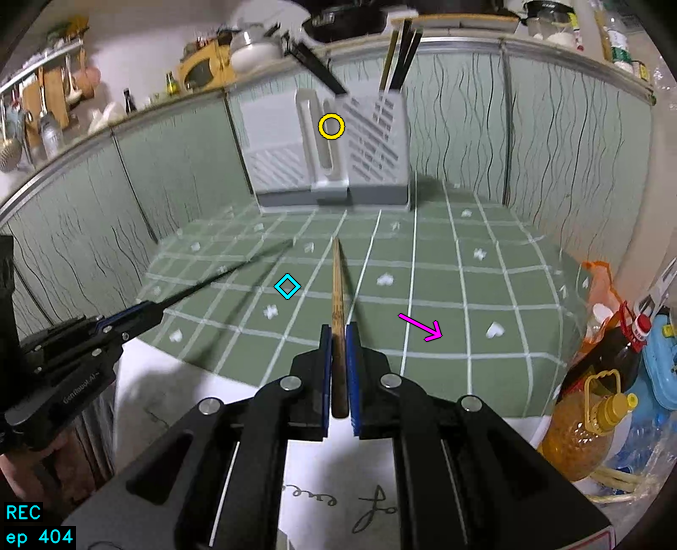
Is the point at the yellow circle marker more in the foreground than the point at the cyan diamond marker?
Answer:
No
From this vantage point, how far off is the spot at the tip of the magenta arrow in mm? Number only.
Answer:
184
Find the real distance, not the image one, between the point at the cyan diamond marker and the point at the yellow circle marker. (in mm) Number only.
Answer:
208
